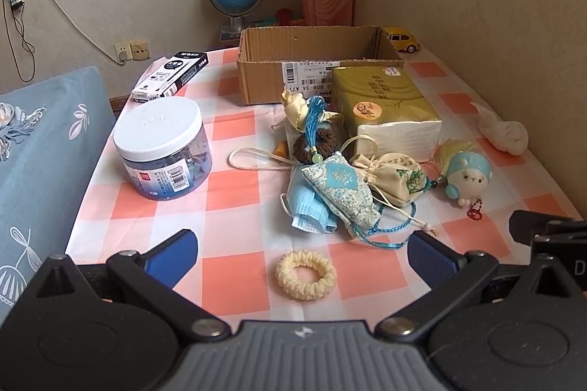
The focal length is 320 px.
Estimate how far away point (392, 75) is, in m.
0.387
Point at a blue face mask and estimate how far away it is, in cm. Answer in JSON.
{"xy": [312, 216], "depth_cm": 26.0}
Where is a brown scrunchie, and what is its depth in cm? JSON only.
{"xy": [324, 134], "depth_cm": 33.7}
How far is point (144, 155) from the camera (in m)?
0.278
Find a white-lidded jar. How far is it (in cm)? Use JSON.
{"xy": [161, 142], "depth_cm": 28.4}
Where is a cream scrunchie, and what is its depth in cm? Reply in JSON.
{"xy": [300, 290], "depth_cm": 23.0}
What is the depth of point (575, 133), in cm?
29.0
